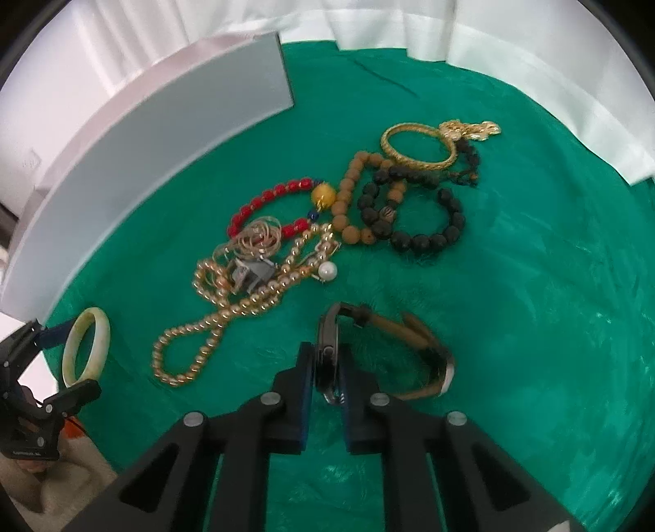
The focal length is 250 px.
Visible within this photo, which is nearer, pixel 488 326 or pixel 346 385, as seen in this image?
pixel 346 385

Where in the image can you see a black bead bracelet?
(442, 233)

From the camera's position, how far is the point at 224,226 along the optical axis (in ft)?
0.596

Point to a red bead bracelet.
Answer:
(270, 196)

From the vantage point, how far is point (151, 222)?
0.200m

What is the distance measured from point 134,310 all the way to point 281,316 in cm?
13.2

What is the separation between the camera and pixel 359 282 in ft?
0.491

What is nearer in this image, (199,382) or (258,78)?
(199,382)

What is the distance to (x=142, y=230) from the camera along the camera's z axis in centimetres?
19.9

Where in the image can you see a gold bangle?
(414, 163)

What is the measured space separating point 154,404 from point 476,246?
0.817ft

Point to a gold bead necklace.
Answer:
[197, 336]

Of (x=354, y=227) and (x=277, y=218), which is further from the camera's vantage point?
(x=277, y=218)

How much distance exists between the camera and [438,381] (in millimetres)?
110

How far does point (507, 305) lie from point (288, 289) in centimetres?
14.1

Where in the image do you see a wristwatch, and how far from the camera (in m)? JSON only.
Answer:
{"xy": [328, 348], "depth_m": 0.106}

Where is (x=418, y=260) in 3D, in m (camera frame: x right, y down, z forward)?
(0.060, -0.013, 0.149)

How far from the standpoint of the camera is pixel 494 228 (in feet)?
0.487

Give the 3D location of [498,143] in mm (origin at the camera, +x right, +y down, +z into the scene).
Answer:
(180, -142, 182)

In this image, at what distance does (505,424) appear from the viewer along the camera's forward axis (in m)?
0.101

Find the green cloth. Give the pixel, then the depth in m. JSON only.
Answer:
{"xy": [532, 286], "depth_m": 0.128}

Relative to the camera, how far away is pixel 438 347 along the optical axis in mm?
112

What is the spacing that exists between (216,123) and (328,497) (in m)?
0.322
